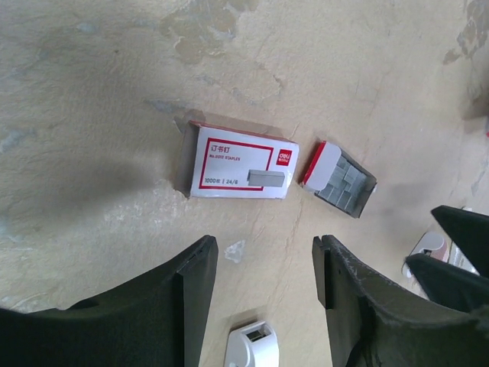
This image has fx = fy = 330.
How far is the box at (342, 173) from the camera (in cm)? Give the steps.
Physical size ≈ 3.9 cm
Opposite edges: (327, 202), (351, 158)
Size in pixels = √((351 - 327)² + (202 - 158)²) = 50 px
Depth = focal length · physical size / size in pixels = 330 · 3.9 / 50 = 25.7 cm
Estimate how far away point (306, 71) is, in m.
0.209
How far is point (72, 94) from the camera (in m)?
0.134
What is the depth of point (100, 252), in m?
0.162
